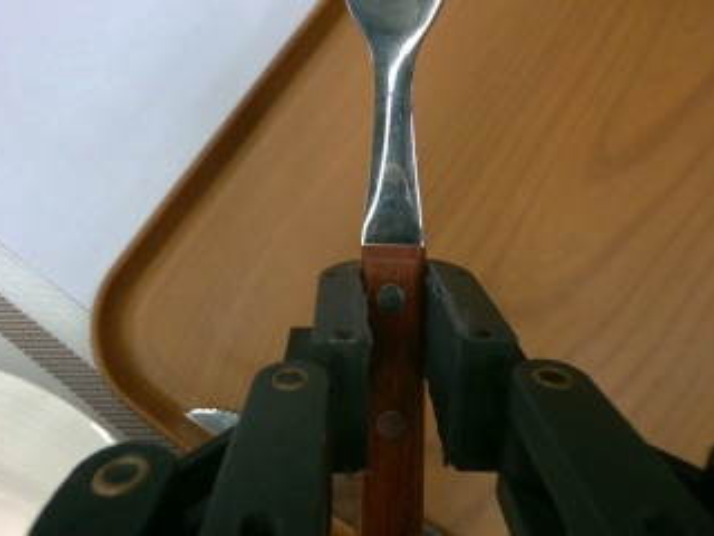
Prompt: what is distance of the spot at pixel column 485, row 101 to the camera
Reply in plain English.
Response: Roughly 0.19 m from the viewpoint.

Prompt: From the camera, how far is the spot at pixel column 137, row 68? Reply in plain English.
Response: Depth: 0.20 m.

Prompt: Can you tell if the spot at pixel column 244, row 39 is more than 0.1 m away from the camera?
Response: yes

